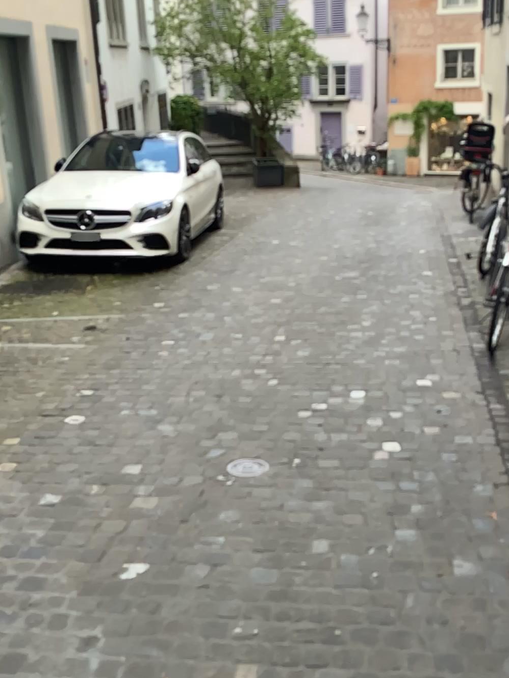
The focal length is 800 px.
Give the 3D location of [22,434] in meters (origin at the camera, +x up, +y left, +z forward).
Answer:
(-0.48, 1.17, 4.14)

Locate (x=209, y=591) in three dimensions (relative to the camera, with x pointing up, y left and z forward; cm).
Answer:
(-83, 15, 272)

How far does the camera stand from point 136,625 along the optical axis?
256 cm

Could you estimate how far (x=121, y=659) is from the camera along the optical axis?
7.89ft

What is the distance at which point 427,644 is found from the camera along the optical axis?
240 centimetres

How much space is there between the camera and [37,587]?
2.79 metres

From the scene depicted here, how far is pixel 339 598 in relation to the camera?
8.67ft

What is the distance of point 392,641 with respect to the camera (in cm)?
243

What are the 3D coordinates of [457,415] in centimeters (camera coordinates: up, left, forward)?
(-39, -105, 410)

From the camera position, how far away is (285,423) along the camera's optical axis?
4.13 metres

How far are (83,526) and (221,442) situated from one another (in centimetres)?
93

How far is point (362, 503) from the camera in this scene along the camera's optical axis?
3.26m

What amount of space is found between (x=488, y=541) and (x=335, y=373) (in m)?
2.03

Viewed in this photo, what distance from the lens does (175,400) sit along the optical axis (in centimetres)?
454

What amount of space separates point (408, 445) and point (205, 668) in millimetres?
1718
